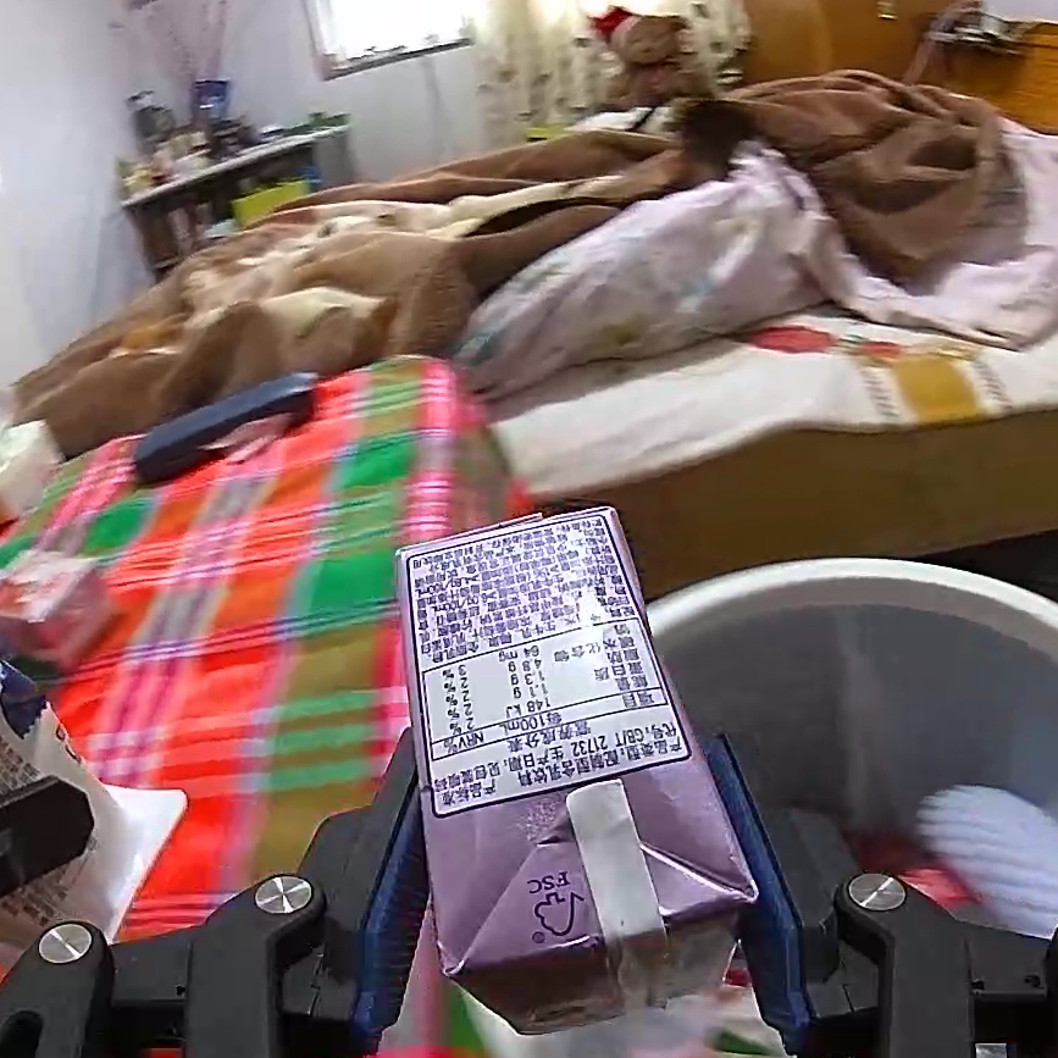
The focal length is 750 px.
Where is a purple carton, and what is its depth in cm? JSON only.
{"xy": [588, 873], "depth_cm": 7.9}
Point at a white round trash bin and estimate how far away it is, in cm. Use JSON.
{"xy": [860, 691], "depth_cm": 28.9}
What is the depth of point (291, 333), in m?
0.707
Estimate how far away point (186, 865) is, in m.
0.218
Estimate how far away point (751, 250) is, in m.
0.740
